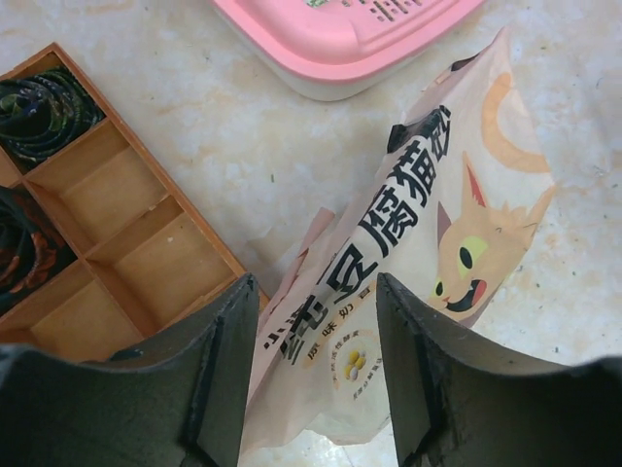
Am I, at my fingertips, closer than 20 cm to the bag at (448, 218)? (yes/no)
Answer: Yes
Am I, at my fingertips, closer than 50 cm to the litter box at (331, 49)? (yes/no)
Answer: Yes
